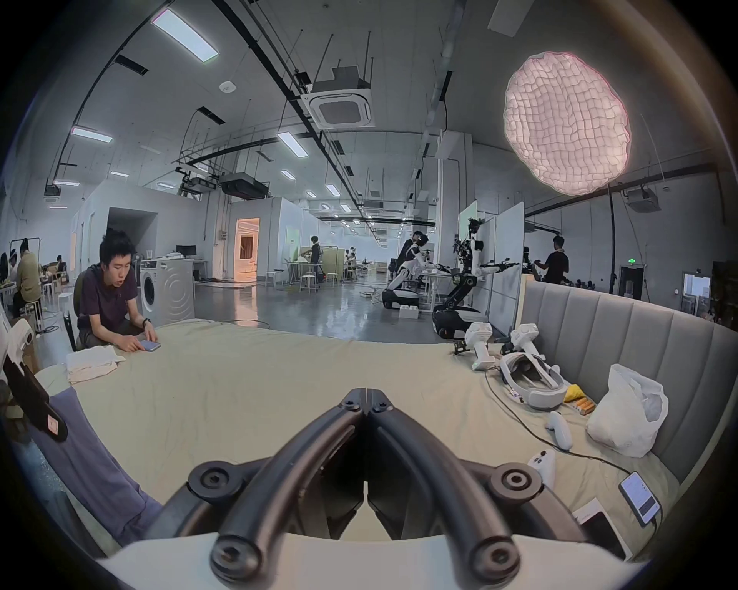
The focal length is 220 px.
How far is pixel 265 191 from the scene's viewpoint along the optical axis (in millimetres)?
6242

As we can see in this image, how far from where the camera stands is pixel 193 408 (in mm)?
388

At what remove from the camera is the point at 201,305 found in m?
3.335

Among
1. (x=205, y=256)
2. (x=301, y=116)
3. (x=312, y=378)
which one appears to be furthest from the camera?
(x=205, y=256)

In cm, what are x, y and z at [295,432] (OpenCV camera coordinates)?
(-16.4, 30.6, 40.7)

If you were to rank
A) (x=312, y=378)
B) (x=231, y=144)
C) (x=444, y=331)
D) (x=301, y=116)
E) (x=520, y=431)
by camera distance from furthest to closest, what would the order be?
1. (x=231, y=144)
2. (x=301, y=116)
3. (x=444, y=331)
4. (x=312, y=378)
5. (x=520, y=431)

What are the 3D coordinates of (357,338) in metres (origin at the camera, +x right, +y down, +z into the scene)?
(-0.141, 0.502, 2.522)

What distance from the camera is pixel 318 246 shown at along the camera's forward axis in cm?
662.1

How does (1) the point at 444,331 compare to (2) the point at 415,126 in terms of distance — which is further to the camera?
(2) the point at 415,126

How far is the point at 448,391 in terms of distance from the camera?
613mm

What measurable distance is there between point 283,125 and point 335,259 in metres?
4.171

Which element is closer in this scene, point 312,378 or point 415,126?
point 312,378

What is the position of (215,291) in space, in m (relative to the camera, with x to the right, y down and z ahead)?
(-4.041, -0.106, 4.822)

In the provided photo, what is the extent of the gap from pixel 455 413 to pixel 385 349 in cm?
48.7

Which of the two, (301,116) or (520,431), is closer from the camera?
(520,431)

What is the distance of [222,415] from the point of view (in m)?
0.399

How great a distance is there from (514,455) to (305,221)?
776.8cm

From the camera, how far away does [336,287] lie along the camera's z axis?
20.356 feet

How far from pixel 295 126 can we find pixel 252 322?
14.148ft

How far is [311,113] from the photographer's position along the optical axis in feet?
8.499

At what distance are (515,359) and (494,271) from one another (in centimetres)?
202.0

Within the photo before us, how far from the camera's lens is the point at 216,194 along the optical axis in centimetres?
567.3

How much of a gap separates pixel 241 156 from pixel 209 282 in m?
4.313
